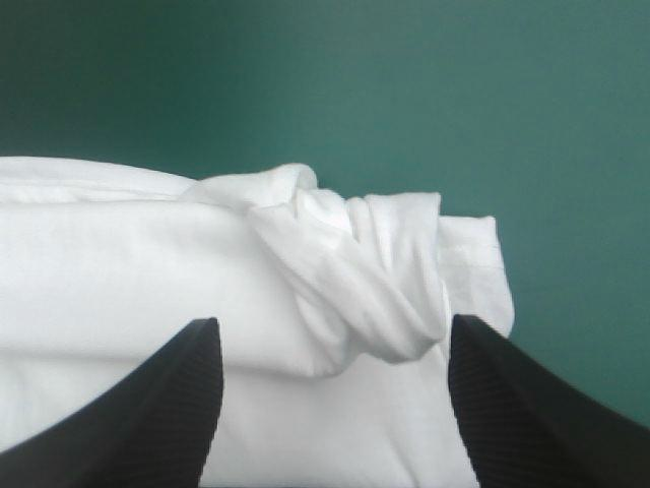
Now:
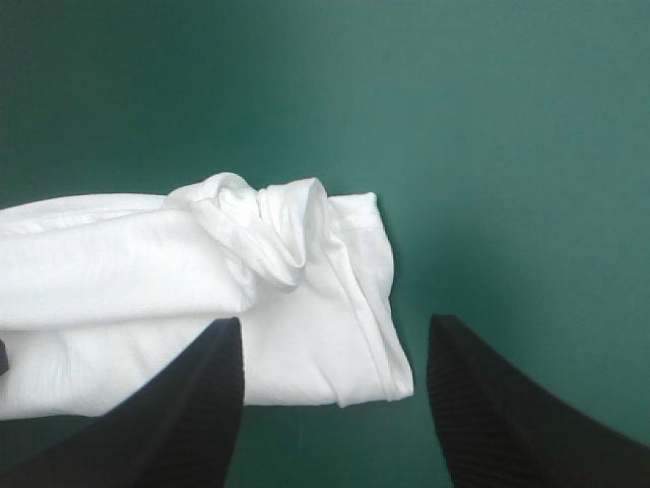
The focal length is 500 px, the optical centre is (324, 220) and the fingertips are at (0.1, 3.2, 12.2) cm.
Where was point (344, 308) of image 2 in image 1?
[436, 370]
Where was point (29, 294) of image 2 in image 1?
out of view
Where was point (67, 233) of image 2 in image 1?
[33, 212]
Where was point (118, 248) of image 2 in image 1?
[115, 248]
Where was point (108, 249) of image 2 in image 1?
[98, 247]
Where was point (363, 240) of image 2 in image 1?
[477, 283]
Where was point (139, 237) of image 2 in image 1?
[150, 237]
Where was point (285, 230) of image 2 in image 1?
[404, 270]
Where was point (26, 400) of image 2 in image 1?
out of view
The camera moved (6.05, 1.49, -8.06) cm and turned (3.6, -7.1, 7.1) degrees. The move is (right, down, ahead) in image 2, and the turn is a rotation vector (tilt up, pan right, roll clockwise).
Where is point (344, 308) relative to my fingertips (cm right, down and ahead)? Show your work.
In image 1: (436, 370)
Lens distortion: small
With the camera's turn undone = (436, 370) rotated by (-3.6, 7.1, -7.1) degrees = (527, 392)
Shift in x = 527 - 344 = 183 px
Pixels from centre = 527 - 324 = 203 px
Depth = (focal length × move right - pixels from centre × move ahead) / shift = (500 × 6.05 - 203 × (-8.06)) / 183 = (3025 - (-1636.18)) / 183 = 4661.18 / 183 = 25.5 cm
Right of the camera = (x - centre x) × depth / focal length = (344 - 324) × 25.5 / 500 = 1.0 cm
Down from the camera = (y - centre y) × depth / focal length = (308 - 220) × 25.5 / 500 = 4.5 cm
From the fingertips = (right, down, depth) - fingertips = (1.0, 4.5, 25.5) - (0.1, 3.2, 12.2) = (0.9, 1.3, 13.3) cm
Is that point where the fingertips would close? no
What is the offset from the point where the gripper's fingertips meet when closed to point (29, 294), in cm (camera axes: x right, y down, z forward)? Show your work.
In image 1: out of view, so can't triangulate
Depth ≈ 28.1 cm
Right of the camera ≈ -16.3 cm
Down from the camera ≈ 4.1 cm
From the fingertips = (right, down, depth) - fingertips = (-16.3, 4.1, 28.1) - (0.1, 3.2, 12.2) = (-16.4, 0.9, 15.9) cm
Is that point where the fingertips would close? no
